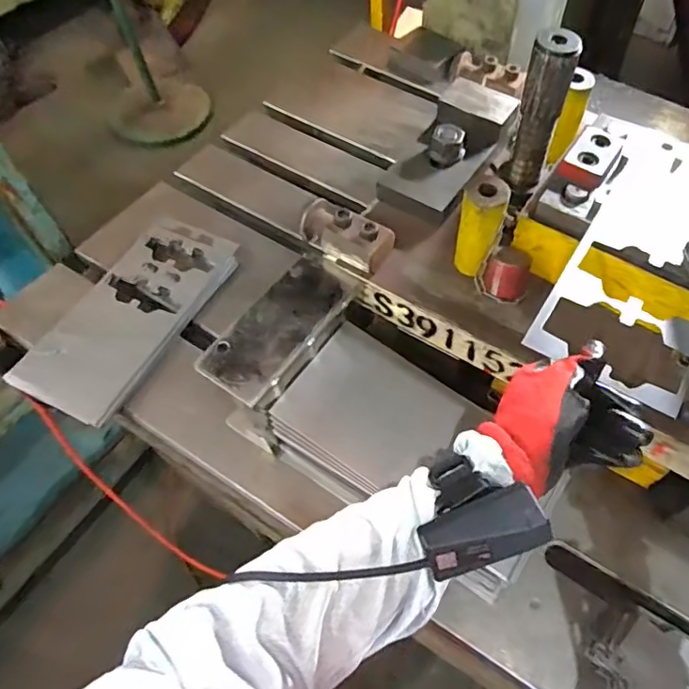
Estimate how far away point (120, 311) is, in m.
0.638
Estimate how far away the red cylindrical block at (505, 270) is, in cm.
51.9
